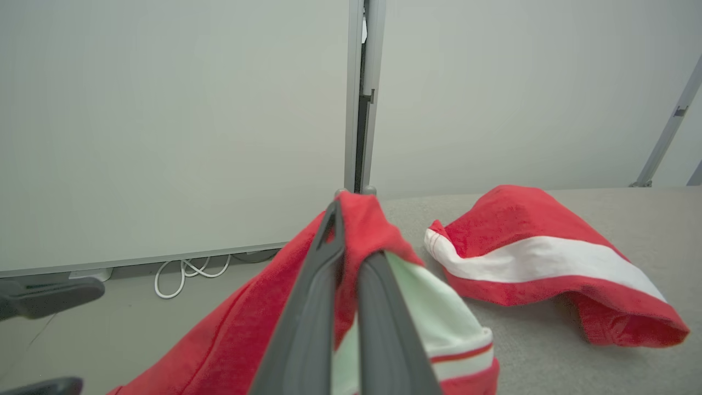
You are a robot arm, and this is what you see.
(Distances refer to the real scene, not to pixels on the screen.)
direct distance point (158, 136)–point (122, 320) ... 18 inches
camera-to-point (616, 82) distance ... 30 inches
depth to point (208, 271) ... 30 inches
